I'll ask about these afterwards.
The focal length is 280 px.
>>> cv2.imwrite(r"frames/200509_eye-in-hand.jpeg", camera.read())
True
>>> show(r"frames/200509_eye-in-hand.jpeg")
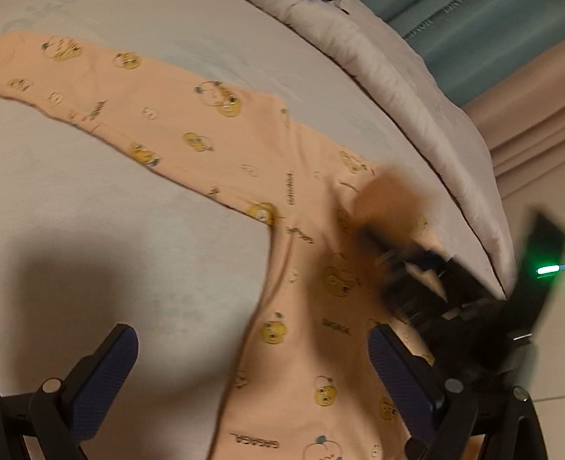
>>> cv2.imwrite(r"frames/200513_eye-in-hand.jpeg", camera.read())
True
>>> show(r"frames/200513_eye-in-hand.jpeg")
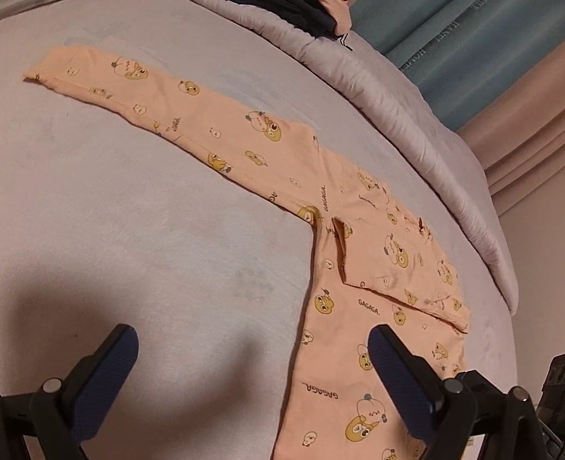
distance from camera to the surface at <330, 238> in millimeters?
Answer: 265 millimeters.
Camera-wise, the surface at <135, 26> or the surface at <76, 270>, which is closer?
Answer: The surface at <76, 270>.
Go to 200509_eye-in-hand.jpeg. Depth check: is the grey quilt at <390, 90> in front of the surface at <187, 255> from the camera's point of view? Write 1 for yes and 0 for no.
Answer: 0
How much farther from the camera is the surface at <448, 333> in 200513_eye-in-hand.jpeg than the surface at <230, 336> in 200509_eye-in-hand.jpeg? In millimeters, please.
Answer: 189 millimeters.
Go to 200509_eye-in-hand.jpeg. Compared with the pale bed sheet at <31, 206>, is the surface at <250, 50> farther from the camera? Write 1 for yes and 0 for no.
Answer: 1
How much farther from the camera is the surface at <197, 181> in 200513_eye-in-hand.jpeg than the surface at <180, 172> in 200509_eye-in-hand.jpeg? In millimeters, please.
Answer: 31 millimeters.
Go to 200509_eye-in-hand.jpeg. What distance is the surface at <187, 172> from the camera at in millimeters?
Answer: 181 millimeters.
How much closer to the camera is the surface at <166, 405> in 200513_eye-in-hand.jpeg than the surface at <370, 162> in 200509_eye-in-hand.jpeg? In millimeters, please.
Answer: 233 millimeters.
